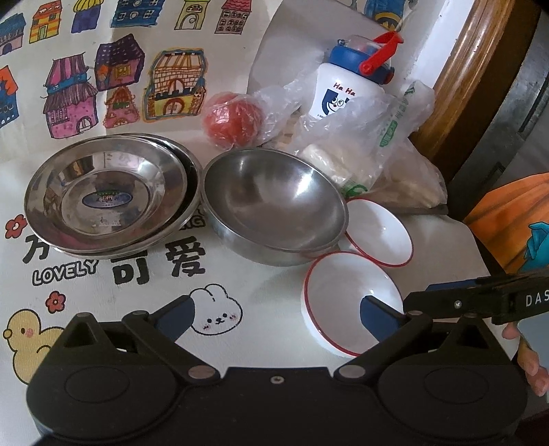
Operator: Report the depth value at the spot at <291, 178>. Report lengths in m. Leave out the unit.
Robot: 0.239
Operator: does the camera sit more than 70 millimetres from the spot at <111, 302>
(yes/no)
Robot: yes
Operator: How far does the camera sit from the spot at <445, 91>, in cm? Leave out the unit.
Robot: 35.4
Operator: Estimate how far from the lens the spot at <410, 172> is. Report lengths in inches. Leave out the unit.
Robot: 11.8
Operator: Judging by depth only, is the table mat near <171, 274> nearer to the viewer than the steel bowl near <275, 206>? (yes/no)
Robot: yes
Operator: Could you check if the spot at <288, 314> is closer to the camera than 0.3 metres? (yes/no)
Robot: yes
